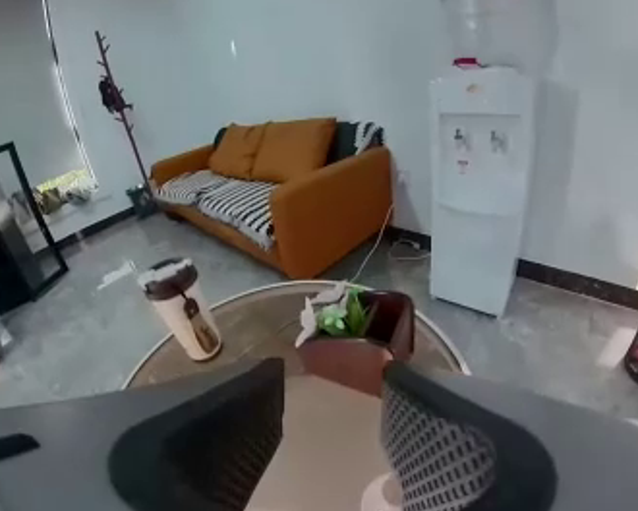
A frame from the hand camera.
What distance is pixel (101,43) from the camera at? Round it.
178 centimetres
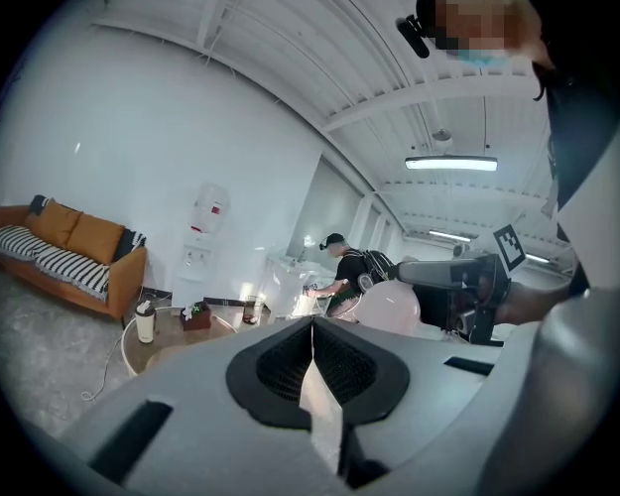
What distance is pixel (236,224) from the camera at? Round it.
162 centimetres
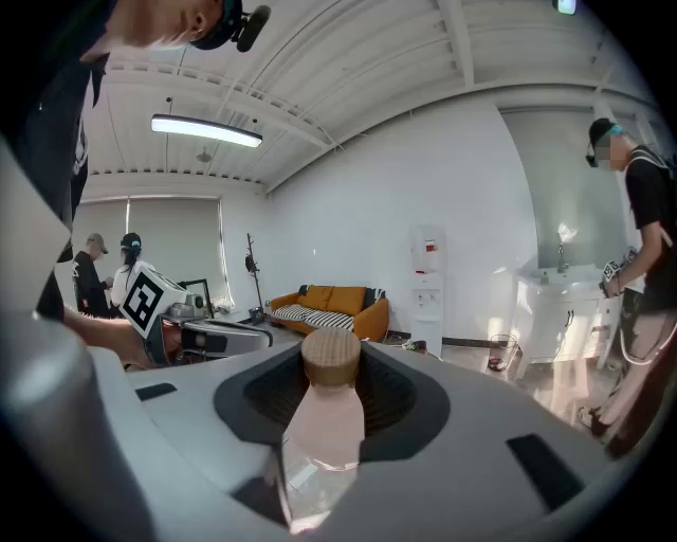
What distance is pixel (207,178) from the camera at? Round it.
231 centimetres
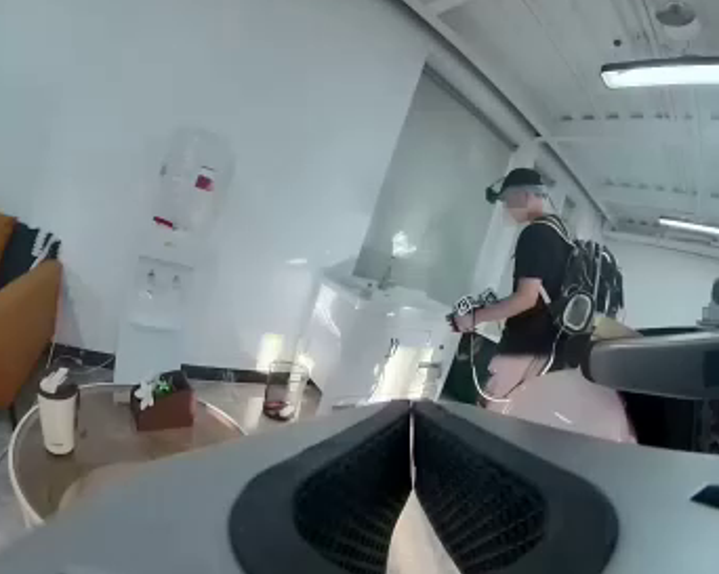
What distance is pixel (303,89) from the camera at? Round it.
166 centimetres
